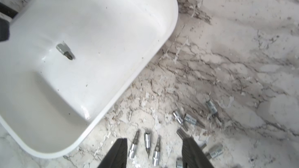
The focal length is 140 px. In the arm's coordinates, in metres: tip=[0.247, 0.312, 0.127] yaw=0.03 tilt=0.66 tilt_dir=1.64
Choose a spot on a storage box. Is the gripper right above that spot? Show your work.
Storage box: at (166, 11)
Spot straight below the gripper: (154, 121)
Error right in the picture ≈ 0.017 m
Error up in the picture ≈ 0.149 m
Picture right, in the arm's axes = (cos(yaw), sin(yaw)) = (cos(0.03), sin(0.03)) = (1.000, 0.030)
Picture up, in the arm's axes = (-sin(yaw), cos(yaw)) = (-0.030, 1.000)
Move = error right × picture right + error up × picture up = 0.017 × (1.000, 0.030) + 0.149 × (-0.030, 1.000) = (0.013, 0.150) m
Target = tip + move = (0.247, 0.312) + (0.013, 0.150) = (0.260, 0.462) m
Length of the move = √(0.013² + 0.150²) = 0.151 m
Lined up (within 0.02 m)? 0.151 ≥ 0.02, so no
